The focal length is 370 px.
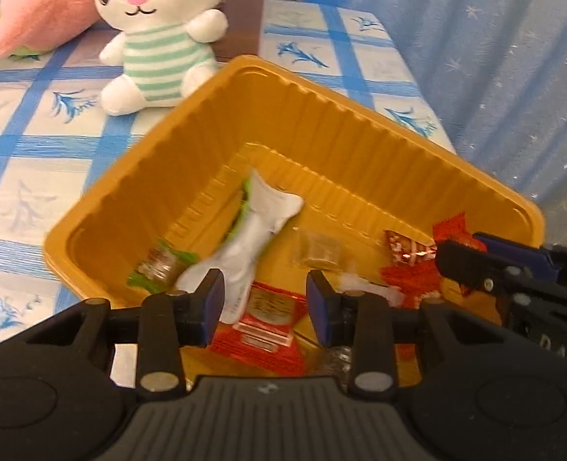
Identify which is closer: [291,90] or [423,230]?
[291,90]

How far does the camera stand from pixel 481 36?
470 millimetres

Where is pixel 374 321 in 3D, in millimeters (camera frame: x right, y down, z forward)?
(23, 23, 89)

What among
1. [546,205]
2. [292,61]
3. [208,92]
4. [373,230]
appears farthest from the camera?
[546,205]

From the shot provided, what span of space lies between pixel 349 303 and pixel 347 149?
18.7 centimetres

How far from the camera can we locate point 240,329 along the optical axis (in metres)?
0.192

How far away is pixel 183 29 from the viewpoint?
253 mm

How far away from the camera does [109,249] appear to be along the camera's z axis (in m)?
0.206

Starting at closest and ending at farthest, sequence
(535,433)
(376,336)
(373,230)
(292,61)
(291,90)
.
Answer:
(535,433), (376,336), (291,90), (373,230), (292,61)

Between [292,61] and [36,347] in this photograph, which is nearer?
[36,347]

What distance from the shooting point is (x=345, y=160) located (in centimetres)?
27.8

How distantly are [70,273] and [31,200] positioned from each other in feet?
0.444

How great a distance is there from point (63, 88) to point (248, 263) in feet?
0.917

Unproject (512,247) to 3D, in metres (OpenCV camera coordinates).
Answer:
(0.122, 0.012, 0.168)

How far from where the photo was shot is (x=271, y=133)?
29.2 cm

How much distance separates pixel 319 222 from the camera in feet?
0.911

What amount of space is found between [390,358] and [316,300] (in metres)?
0.054

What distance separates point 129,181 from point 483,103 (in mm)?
587

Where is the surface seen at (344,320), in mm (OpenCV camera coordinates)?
(18, 26, 102)

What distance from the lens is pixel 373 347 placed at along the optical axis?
0.076 metres

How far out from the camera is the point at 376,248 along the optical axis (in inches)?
10.78

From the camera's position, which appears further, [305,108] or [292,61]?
[292,61]
